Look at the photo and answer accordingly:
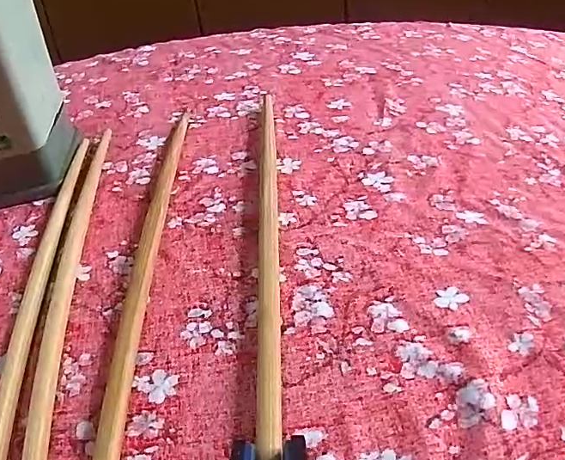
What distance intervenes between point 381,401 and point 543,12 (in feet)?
5.19

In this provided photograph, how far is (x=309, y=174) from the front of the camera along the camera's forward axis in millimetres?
210

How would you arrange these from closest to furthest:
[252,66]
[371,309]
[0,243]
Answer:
[371,309], [0,243], [252,66]

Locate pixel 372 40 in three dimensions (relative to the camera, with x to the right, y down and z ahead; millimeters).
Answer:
(56, -120, 317)

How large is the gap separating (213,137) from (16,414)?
14.7 cm

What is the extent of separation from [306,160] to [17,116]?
12.0 centimetres

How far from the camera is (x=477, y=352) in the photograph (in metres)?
0.14

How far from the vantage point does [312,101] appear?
0.842 ft

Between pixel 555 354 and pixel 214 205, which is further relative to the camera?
pixel 214 205

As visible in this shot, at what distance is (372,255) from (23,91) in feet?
0.48

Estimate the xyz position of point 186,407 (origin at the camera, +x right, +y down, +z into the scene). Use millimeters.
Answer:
(-26, 47, 135)

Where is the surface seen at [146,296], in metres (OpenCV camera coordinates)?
(-0.043, 0.020, 0.163)

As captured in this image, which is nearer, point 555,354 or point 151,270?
point 555,354

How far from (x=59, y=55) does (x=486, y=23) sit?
3.775ft

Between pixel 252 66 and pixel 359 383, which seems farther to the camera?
pixel 252 66

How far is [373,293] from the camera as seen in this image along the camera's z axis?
6.32 inches

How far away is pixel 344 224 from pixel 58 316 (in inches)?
4.00

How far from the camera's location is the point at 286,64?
0.29 metres

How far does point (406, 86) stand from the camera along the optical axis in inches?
10.48

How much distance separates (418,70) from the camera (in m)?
0.28

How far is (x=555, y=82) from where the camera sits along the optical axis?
0.28 m

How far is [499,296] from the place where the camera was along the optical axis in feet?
0.51

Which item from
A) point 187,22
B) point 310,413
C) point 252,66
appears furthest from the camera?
point 187,22
